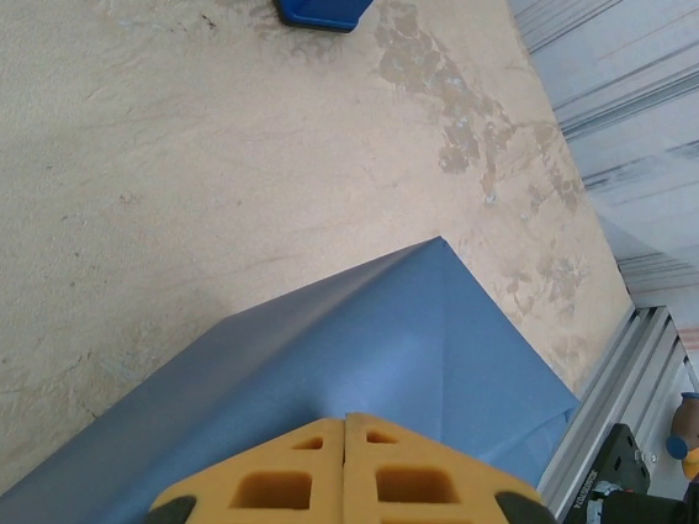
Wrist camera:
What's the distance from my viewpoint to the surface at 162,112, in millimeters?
Roughly 243 mm.
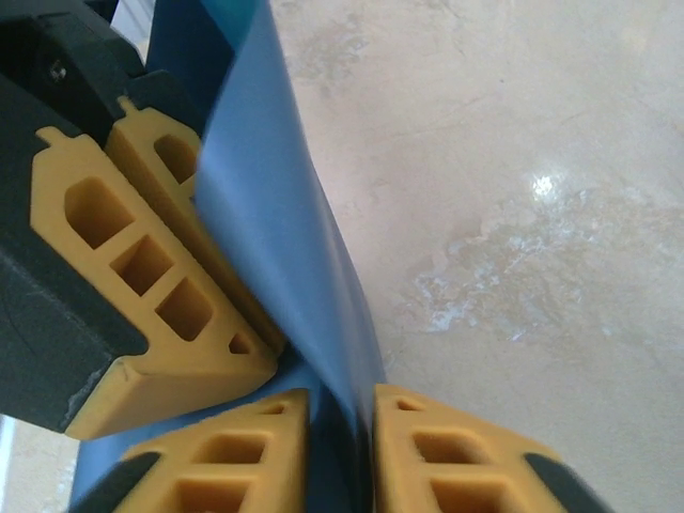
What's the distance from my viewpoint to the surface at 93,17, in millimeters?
Roughly 87 mm.
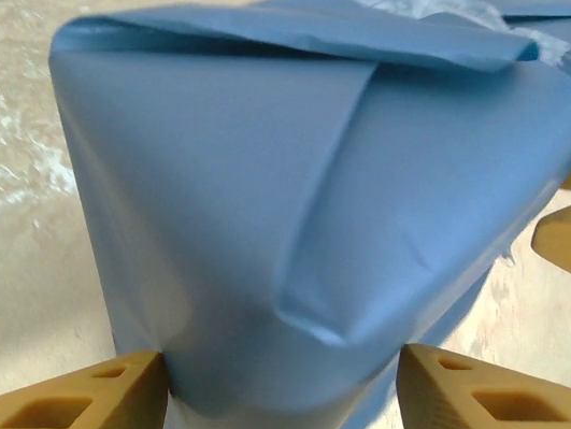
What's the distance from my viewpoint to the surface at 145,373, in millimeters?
Roughly 81 mm.
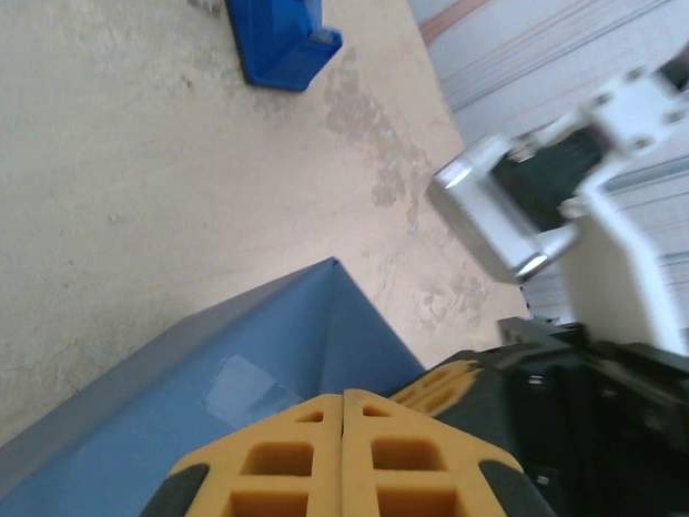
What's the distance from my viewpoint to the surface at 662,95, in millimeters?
Roughly 106 mm.
